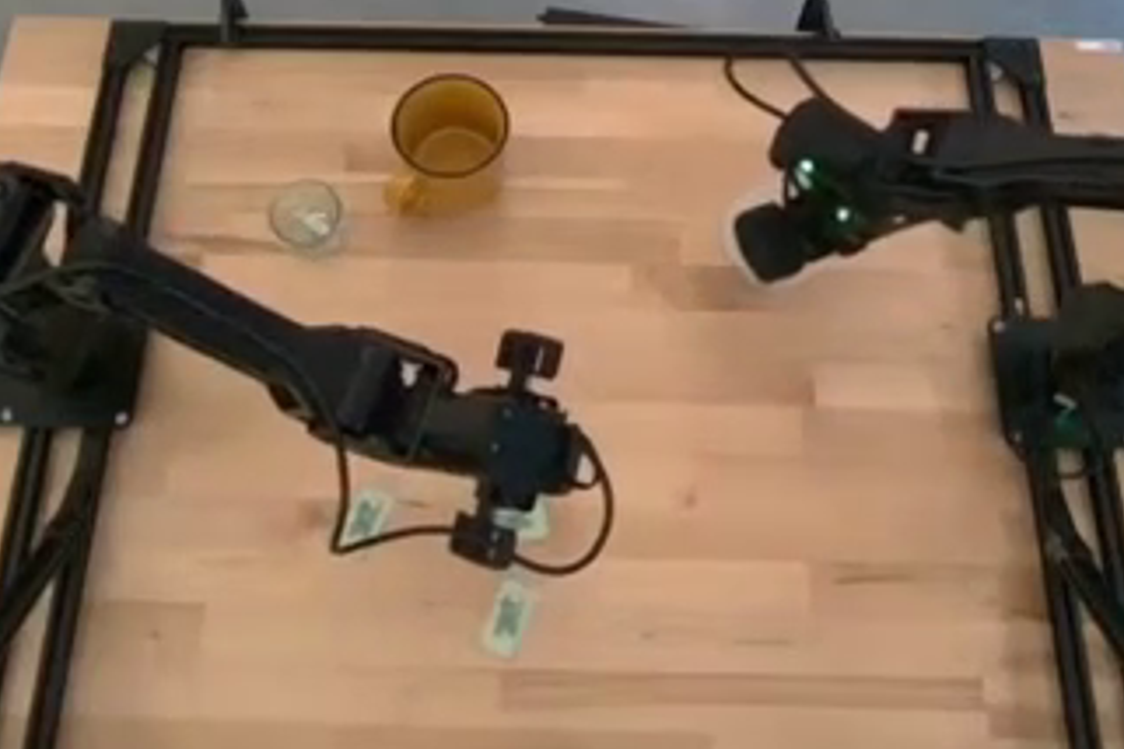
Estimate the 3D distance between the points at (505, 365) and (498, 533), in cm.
12.8
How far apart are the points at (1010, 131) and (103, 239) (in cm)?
60.6
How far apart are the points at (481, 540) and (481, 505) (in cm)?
2.8
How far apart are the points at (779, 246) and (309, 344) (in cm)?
40.7
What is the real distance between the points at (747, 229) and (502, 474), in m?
0.32
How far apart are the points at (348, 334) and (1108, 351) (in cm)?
60.2
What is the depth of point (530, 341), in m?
0.87
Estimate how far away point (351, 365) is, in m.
0.74
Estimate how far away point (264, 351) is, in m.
0.71
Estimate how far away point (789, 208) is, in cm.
97.8
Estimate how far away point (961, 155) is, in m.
0.79
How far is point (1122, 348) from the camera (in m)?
0.89
